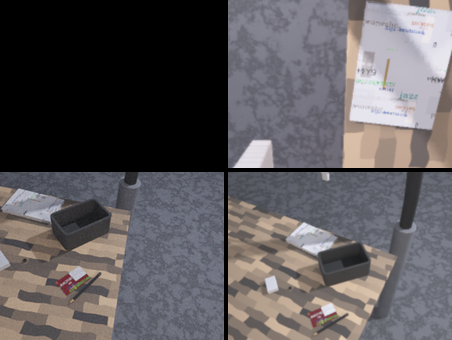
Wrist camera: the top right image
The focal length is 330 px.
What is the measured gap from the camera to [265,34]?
1.288m

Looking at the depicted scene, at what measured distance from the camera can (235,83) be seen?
54.96 inches

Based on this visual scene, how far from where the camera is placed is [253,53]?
4.358 ft

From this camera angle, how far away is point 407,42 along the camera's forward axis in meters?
0.429

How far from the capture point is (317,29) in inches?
49.92
